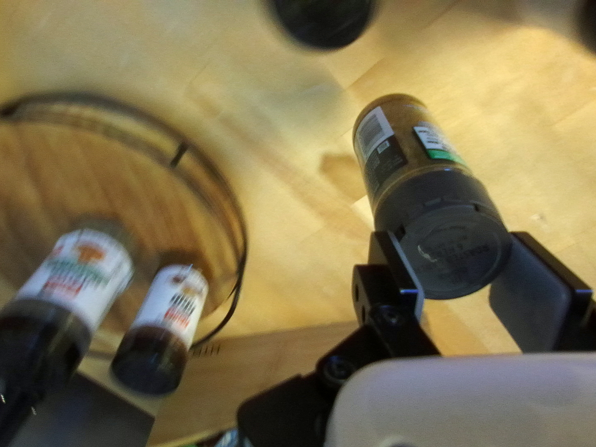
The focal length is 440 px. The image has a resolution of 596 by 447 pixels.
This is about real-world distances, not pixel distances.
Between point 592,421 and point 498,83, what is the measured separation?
0.260m

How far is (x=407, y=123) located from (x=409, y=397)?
0.150 metres

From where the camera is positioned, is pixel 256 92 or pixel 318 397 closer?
pixel 318 397

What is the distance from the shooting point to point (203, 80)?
293 millimetres

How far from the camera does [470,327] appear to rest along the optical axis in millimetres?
414

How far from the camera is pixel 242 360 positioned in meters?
0.413

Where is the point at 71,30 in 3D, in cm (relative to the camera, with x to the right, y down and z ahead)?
(-14.8, -12.6, 27.8)

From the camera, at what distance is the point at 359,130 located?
23.3cm

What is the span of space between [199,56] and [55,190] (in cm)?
15.0

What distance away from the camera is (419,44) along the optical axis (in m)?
0.275

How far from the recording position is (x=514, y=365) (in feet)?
0.267

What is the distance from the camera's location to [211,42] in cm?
27.9

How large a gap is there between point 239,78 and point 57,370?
0.212 metres

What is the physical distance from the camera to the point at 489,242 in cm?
14.8

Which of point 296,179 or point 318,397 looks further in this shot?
point 296,179

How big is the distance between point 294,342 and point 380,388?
1.147 feet

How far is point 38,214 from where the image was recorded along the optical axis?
332 millimetres

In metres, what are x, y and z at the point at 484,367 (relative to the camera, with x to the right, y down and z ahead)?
(0.034, 0.026, 0.081)

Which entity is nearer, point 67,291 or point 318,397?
point 318,397

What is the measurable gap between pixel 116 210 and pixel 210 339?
0.595 feet

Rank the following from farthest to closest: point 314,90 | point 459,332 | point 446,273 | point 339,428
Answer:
point 459,332 → point 314,90 → point 446,273 → point 339,428

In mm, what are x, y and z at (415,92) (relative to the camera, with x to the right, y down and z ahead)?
(77, -86, 292)

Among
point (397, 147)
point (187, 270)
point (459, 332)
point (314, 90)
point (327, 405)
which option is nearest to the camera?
point (327, 405)
